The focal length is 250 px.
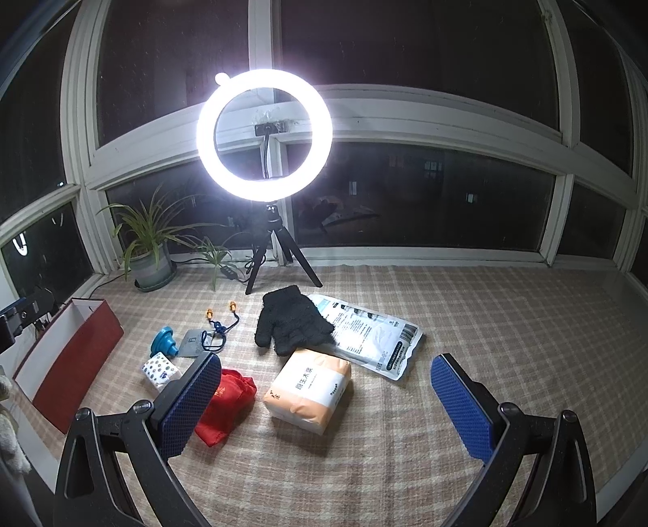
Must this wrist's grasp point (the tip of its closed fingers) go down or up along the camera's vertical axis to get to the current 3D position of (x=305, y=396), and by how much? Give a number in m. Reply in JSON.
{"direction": "down", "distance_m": 0.109}

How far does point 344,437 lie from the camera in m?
0.28

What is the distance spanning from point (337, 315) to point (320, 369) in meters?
0.14

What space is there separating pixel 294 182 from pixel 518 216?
0.68 metres

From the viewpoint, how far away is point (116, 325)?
42.2 centimetres

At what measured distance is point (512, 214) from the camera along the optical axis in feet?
1.94

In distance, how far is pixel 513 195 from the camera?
55.6 centimetres

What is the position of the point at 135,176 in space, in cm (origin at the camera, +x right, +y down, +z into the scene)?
(-57.8, -32.0, 55.0)

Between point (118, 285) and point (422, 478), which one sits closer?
point (422, 478)

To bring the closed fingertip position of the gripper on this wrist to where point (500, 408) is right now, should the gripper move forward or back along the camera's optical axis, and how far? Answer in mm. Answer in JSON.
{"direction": "back", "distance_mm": 68}

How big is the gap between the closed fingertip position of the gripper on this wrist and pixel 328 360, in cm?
22.8

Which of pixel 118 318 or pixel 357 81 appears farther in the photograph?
pixel 118 318

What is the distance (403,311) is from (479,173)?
0.44 meters

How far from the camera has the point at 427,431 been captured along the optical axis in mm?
273

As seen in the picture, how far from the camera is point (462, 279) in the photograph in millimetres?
572

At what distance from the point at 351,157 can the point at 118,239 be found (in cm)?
86.8

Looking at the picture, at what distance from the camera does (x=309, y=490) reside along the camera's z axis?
219 millimetres

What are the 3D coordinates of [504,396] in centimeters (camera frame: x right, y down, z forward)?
(28.7, 18.4, 29.1)

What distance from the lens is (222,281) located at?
0.61 meters

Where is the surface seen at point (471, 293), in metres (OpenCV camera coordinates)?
(0.349, 0.029, 0.521)

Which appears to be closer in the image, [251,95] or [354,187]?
[251,95]

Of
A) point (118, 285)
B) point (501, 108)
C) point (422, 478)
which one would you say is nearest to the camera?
point (422, 478)

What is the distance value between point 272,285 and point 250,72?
0.46 meters

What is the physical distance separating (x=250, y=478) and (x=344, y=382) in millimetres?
184

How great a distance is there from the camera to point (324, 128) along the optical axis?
1.198 feet

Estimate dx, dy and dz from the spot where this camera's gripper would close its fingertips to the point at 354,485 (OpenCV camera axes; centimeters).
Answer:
(3.4, 20.5, 9.3)

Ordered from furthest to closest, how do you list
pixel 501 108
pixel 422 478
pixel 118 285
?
pixel 118 285
pixel 501 108
pixel 422 478
